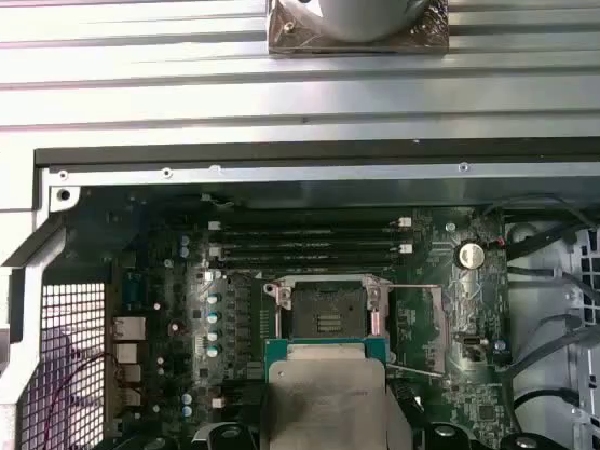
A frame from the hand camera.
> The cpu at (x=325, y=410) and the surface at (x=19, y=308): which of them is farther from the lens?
The surface at (x=19, y=308)
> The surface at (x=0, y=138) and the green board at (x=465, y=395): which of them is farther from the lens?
The surface at (x=0, y=138)
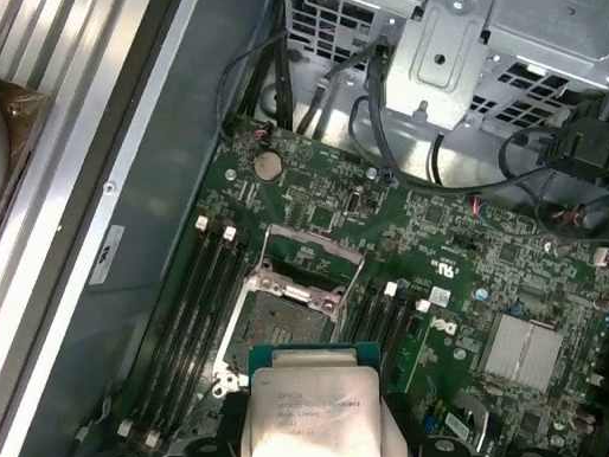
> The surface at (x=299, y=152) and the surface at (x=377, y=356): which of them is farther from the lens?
The surface at (x=299, y=152)
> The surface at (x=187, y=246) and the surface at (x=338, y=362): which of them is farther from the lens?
The surface at (x=187, y=246)
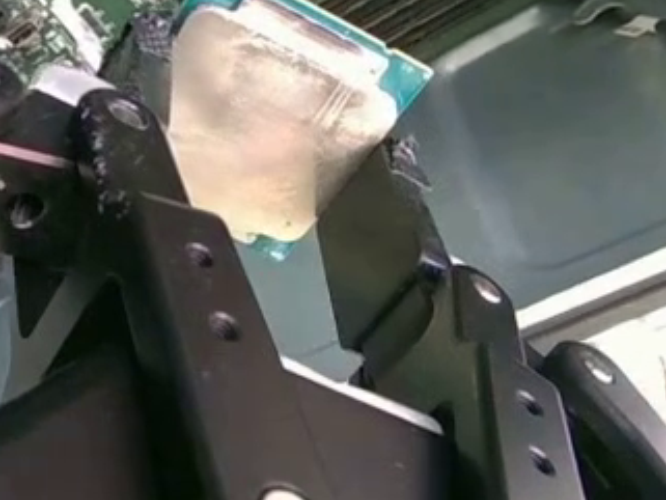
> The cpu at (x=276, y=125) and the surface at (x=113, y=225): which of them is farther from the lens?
The cpu at (x=276, y=125)
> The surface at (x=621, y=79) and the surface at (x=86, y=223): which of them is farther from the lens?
The surface at (x=621, y=79)
